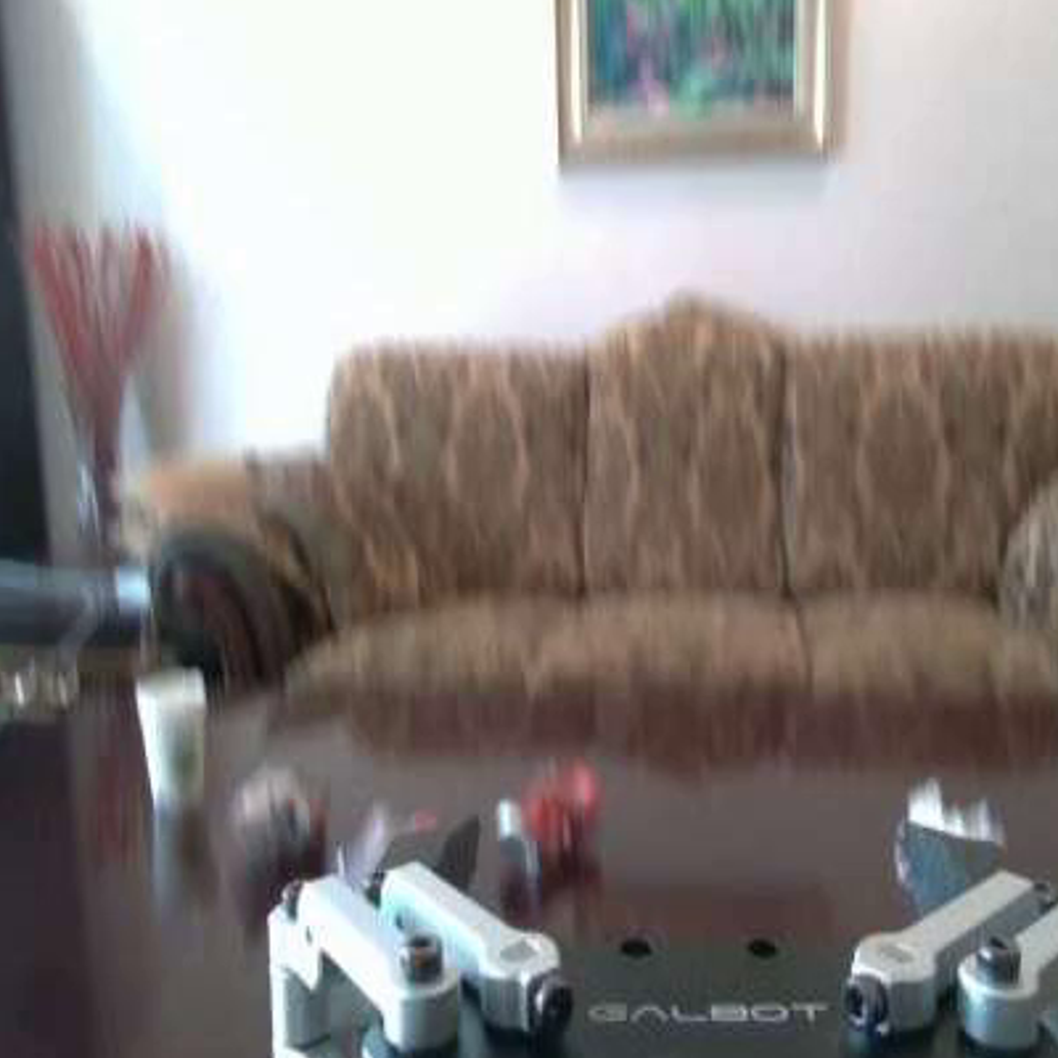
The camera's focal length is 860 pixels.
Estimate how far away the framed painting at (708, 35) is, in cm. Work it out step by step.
Actual size: about 78.2 cm
Edge pixels: (559, 35), (826, 35)
Size in the image = 826 - 559 = 267 px
Depth = focal length * actual size / size in the image = 860 * 78.2 / 267 = 251.9 cm
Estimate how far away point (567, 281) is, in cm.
265.3
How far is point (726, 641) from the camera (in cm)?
182.8
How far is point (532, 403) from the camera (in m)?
2.394
